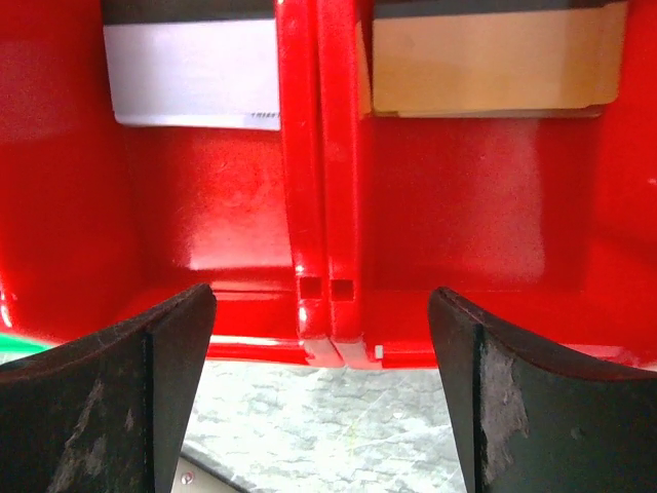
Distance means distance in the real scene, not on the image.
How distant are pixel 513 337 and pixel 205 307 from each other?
0.101 m

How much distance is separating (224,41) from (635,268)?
0.188 metres

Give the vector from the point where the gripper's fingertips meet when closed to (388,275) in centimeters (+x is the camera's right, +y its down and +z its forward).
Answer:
(2.9, -0.1, 5.0)

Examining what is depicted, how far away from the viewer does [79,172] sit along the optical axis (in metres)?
0.167

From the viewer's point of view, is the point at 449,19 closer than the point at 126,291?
Yes

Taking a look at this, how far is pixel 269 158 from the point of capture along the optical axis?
19.2cm

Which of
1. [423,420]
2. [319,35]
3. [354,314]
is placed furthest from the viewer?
[423,420]

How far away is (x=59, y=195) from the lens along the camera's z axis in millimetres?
157

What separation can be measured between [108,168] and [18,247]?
0.057 metres

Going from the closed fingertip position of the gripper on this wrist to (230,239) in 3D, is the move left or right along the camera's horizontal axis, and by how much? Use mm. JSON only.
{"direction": "left", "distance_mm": 51}

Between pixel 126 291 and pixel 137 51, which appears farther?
pixel 126 291

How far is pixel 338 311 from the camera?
13.0cm

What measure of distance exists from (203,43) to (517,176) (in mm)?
145

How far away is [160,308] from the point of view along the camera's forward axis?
0.121m

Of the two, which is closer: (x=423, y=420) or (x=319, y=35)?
(x=319, y=35)

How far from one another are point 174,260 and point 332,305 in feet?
0.391

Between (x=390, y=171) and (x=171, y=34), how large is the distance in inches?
4.26

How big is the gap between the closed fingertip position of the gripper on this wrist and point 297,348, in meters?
0.041

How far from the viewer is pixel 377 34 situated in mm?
160

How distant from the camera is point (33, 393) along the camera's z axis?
6.2cm

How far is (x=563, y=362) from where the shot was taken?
72mm

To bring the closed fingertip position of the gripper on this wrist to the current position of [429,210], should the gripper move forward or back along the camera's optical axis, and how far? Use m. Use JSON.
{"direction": "forward", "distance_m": 0.039}

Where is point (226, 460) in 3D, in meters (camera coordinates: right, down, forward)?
(-0.067, 0.133, 0.245)

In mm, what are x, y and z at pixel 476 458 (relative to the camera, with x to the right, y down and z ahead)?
(35, 54, 101)

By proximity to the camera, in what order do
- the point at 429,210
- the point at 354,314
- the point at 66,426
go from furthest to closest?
the point at 429,210 → the point at 354,314 → the point at 66,426

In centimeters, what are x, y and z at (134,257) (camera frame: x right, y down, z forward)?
(-10.5, 0.7, 21.0)

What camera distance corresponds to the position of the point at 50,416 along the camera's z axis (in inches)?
2.59
